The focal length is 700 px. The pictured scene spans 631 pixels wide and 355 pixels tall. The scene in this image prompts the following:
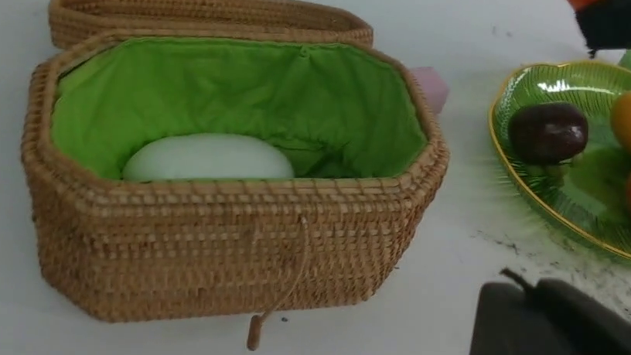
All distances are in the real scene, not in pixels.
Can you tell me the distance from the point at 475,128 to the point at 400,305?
243 millimetres

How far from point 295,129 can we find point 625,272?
0.298 metres

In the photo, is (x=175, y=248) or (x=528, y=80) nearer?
(x=175, y=248)

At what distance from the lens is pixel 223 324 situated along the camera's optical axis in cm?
48.6

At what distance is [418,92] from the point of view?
48.4 cm

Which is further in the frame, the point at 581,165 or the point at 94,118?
the point at 581,165

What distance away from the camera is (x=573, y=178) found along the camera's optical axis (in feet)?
2.163

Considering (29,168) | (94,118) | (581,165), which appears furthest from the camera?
(581,165)

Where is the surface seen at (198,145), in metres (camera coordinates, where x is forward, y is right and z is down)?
(0.506, -0.086, -0.023)

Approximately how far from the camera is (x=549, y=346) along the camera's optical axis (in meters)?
0.099

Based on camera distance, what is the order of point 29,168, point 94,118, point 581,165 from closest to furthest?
1. point 29,168
2. point 94,118
3. point 581,165

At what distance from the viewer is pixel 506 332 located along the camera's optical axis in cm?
10.3

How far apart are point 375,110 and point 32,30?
1.174ft

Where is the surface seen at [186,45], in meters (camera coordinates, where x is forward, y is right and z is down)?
(0.500, -0.093, -0.096)

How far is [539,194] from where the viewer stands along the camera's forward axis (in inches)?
24.78

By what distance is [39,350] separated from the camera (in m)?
0.439

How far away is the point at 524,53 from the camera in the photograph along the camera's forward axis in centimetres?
82.5

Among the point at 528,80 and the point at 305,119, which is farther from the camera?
the point at 528,80

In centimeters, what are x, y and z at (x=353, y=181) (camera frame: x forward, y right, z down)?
(43.3, 2.3, 0.2)

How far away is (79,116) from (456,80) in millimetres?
427

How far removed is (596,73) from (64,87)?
0.519 metres

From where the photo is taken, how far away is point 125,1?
25.03 inches

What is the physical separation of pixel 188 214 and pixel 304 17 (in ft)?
1.060
